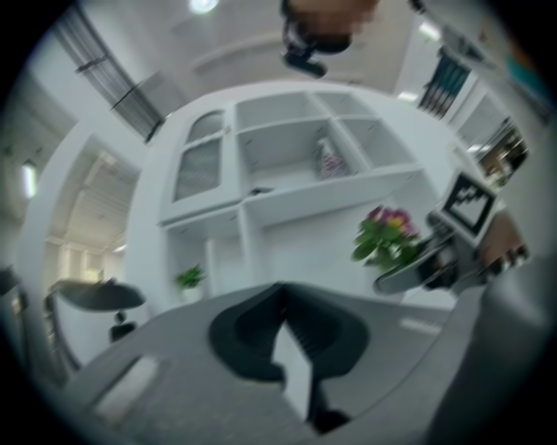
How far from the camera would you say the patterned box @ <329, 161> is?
0.454 m.
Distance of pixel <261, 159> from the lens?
0.598 m.
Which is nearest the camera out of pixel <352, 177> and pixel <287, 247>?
Pixel <352, 177>.
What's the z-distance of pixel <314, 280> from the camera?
0.509 m.
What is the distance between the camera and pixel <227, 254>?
0.583 m.
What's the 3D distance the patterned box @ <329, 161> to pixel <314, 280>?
0.484 m.
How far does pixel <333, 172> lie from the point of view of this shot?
0.453 m.
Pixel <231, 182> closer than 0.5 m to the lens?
Yes.
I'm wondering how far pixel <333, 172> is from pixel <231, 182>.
0.359 m.
